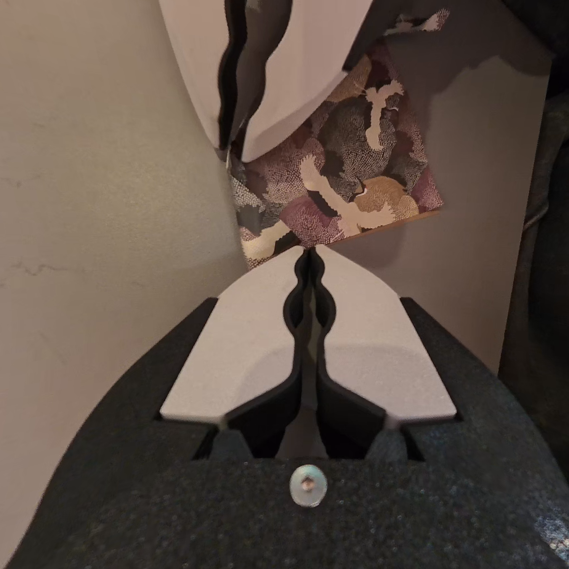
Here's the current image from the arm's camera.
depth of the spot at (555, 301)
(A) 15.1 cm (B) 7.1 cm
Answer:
(A)
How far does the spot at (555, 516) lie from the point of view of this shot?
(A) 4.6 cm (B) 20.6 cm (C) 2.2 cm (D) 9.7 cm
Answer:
(A)
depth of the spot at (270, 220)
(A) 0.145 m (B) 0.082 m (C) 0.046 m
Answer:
(A)
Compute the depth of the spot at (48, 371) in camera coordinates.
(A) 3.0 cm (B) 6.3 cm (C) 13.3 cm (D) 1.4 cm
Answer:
(C)
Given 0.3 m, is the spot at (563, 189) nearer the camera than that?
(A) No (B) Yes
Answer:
(B)
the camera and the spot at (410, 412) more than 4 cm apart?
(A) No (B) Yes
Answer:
(B)
